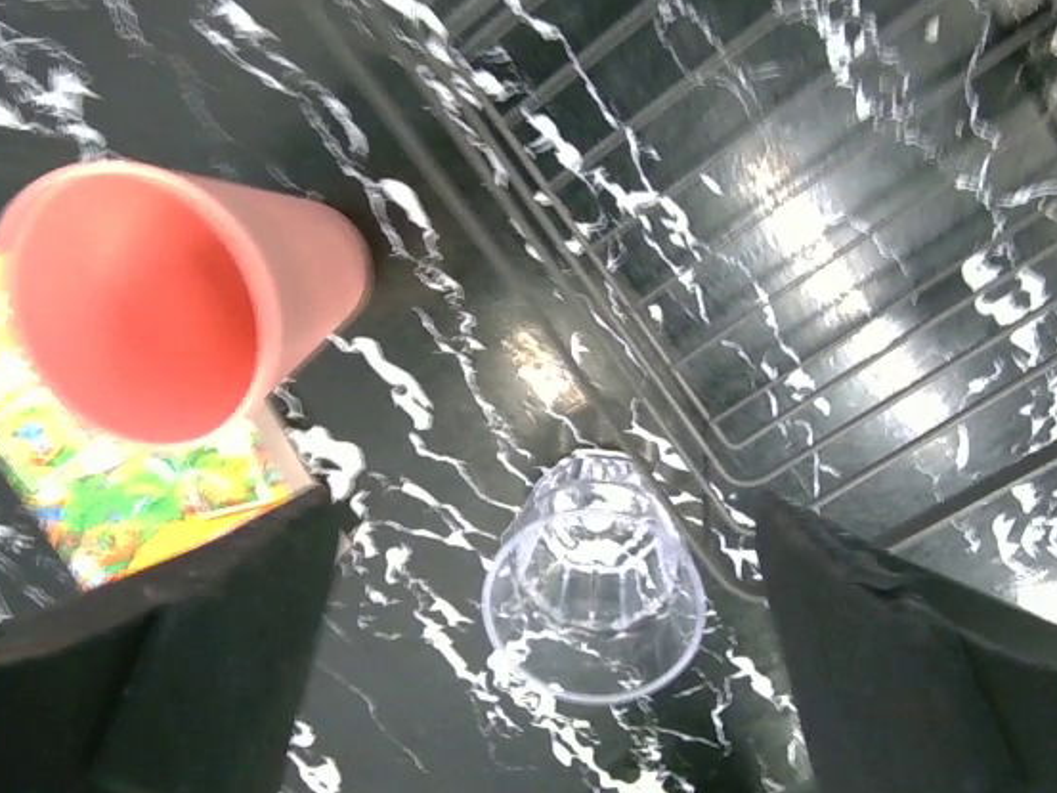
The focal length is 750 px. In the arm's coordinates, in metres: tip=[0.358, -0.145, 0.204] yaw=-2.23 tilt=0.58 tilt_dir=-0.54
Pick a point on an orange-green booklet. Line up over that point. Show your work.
Orange-green booklet: pixel (121, 507)
Spot straight below the gripper: (587, 324)
Offset right in the image: about -0.224 m
Offset up in the image: about -0.093 m
Image right, in the arm's axes = (cos(yaw), sin(yaw)) = (cos(-2.23), sin(-2.23)) = (-0.612, -0.790)
Image up, in the arm's axes = (-sin(yaw), cos(yaw)) = (0.790, -0.612)
Move = offset right * image right + offset up * image up = -0.224 * (-0.612, -0.790) + (-0.093) * (0.790, -0.612) = (0.064, 0.234) m
New position = tip + move = (0.358, -0.145) + (0.064, 0.234) = (0.422, 0.089) m
Length of the move = sqrt(0.064^2 + 0.234^2) = 0.243 m
Already lined up (within 0.02 m)? 0.243 >= 0.02, so no
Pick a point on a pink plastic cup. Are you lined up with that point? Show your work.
Pink plastic cup: pixel (171, 293)
Spot straight below the gripper: (587, 324)
Offset right in the image: about -0.163 m
Offset up in the image: about 0.018 m
Image right, in the arm's axes = (cos(yaw), sin(yaw)) = (cos(-2.23), sin(-2.23)) = (-0.612, -0.790)
Image up, in the arm's axes = (-sin(yaw), cos(yaw)) = (0.790, -0.612)
Move = offset right * image right + offset up * image up = -0.163 * (-0.612, -0.790) + 0.018 * (0.790, -0.612) = (0.114, 0.118) m
New position = tip + move = (0.358, -0.145) + (0.114, 0.118) = (0.472, -0.027) m
Length of the move = sqrt(0.114^2 + 0.118^2) = 0.164 m
Lined up (within 0.02 m)? 0.164 >= 0.02, so no
